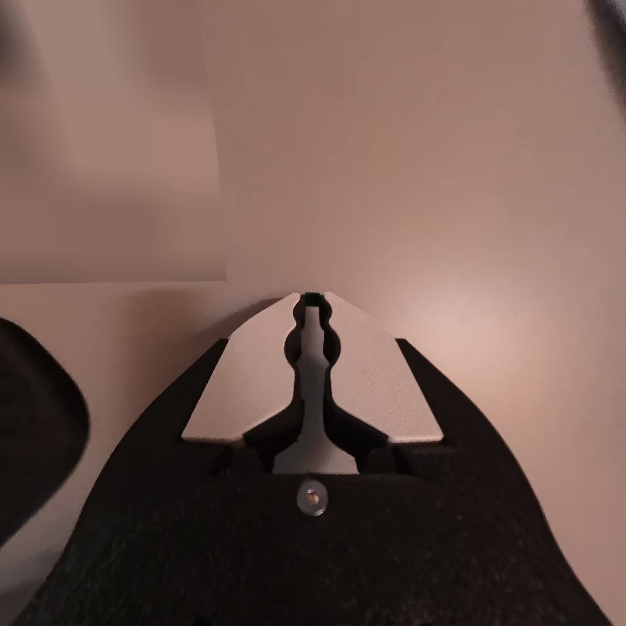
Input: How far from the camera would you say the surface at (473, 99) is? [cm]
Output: roughly 17.1 centimetres
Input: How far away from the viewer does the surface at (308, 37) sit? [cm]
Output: roughly 17.5 centimetres
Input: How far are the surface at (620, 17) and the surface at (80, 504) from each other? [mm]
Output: roughly 469 millimetres
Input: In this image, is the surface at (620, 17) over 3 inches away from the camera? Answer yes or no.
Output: yes
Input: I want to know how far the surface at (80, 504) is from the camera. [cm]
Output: roughly 16.8 centimetres
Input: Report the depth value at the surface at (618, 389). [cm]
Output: roughly 16.4 centimetres
